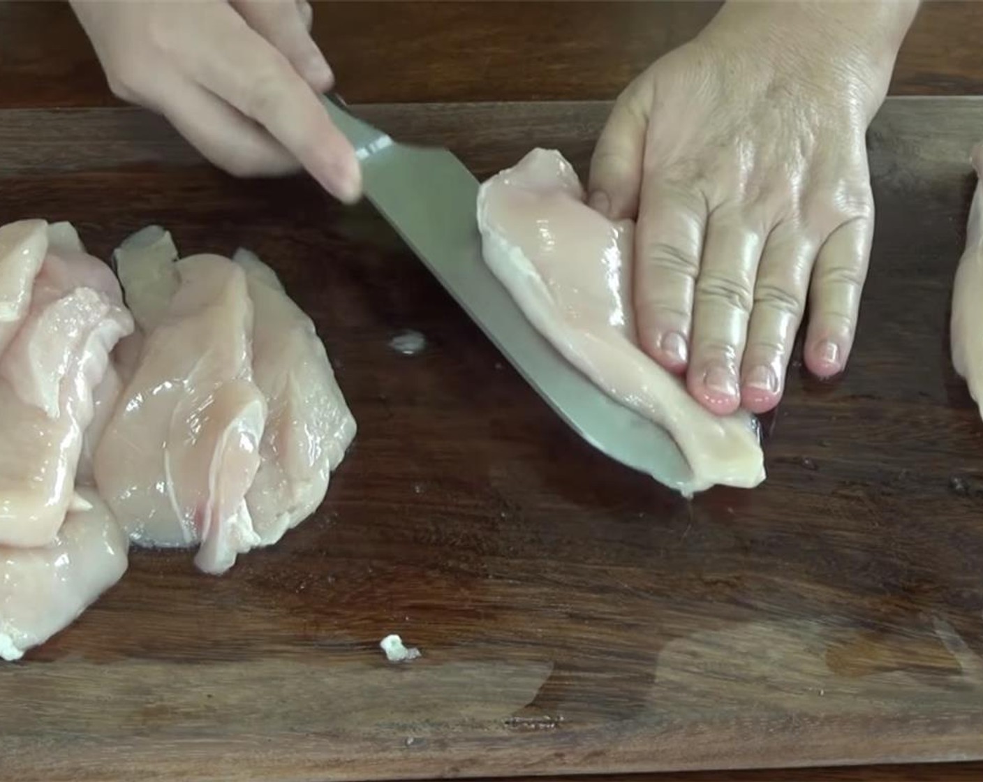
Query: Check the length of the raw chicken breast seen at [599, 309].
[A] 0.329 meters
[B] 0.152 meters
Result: [B] 0.152 meters
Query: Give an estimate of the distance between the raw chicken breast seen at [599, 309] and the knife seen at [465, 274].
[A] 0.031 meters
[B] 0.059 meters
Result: [B] 0.059 meters
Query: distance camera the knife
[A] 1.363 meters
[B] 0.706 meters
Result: [B] 0.706 meters
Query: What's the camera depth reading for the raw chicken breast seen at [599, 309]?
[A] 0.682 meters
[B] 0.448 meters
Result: [A] 0.682 meters
